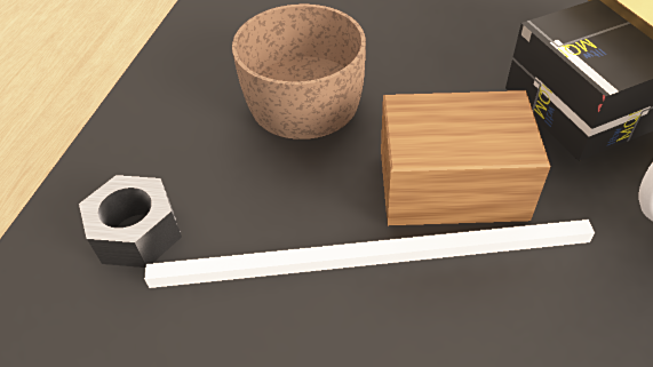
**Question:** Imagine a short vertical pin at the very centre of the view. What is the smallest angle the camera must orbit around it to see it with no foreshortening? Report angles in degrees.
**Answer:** 48

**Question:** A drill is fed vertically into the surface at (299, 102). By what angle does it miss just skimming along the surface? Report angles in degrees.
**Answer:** 2

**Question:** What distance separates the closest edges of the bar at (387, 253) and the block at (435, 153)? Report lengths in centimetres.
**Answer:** 0.7

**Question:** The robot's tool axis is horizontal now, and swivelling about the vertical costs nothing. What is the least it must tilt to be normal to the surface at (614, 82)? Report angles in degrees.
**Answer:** 90

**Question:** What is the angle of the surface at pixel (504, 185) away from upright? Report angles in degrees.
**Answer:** 0

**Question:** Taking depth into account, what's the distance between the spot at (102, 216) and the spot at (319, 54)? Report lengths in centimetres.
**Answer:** 16.1

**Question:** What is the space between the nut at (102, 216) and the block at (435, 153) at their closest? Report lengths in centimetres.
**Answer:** 10.1

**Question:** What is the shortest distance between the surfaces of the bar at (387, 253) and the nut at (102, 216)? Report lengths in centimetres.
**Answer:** 0.4

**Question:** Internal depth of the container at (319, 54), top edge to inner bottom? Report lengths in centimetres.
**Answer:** 3.3

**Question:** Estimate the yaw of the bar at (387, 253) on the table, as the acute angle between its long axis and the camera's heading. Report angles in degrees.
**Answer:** 87

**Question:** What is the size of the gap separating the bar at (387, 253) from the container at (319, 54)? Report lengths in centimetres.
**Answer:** 7.8

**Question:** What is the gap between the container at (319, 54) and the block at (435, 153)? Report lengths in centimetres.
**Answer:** 2.5

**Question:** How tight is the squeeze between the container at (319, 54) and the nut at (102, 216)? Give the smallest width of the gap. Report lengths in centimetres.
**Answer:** 6.7

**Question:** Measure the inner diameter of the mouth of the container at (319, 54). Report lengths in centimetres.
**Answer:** 6.7

